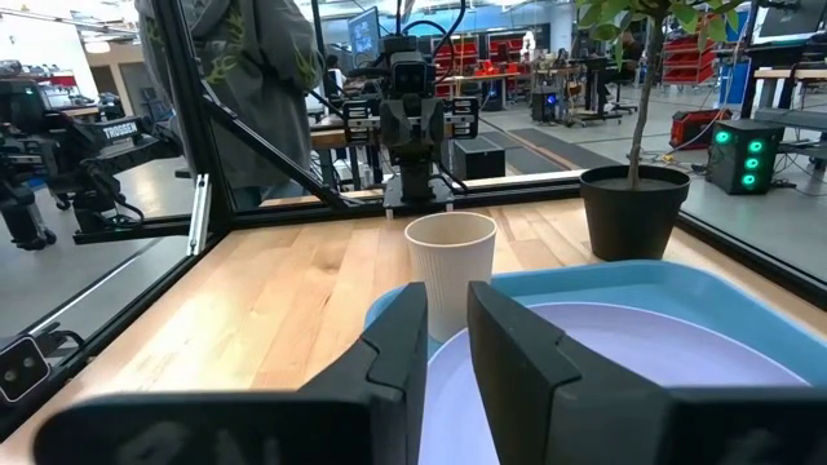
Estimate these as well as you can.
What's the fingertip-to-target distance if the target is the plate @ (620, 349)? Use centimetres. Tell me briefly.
Straight-line range from the fingertips to the plate @ (620, 349): 31.6 cm.
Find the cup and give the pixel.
(451, 264)
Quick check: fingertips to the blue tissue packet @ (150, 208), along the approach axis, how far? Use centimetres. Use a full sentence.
I'd need a view that shows the blue tissue packet, and this one doesn't.
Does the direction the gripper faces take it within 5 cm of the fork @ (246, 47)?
No fork in view, so I can't say.
